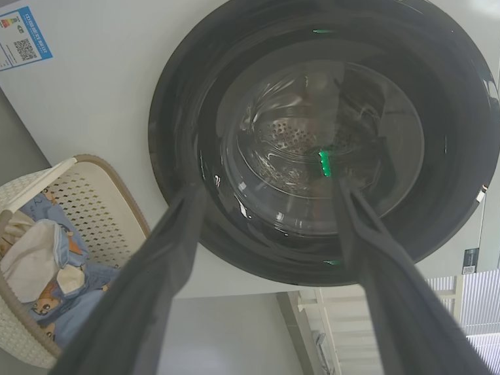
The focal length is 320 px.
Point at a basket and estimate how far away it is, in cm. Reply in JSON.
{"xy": [86, 187], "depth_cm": 53.0}
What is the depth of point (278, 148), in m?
0.55
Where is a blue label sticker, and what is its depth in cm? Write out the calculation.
Pixel: (8, 35)
Edge pixels: (1, 15), (18, 65)
Size in the image = sqrt((18 - 1)^2 + (65 - 15)^2) = 53 px
Real size: about 6.9 cm
Distance from the camera = focal length * real size / size in the image = 320 * 6.9 / 53 = 41.7 cm
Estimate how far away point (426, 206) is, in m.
0.50
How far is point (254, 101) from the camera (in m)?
0.49
